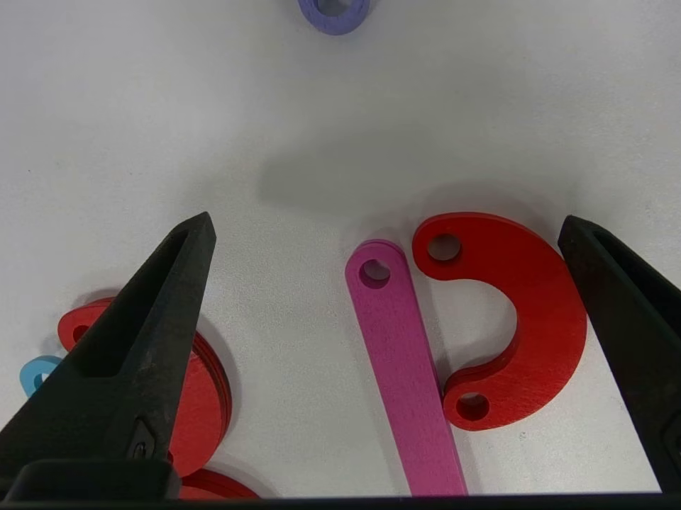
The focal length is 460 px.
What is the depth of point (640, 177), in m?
0.12
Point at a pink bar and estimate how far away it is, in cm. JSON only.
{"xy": [400, 355], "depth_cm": 14.1}
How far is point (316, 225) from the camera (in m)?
0.14
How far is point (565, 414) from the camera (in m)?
0.14
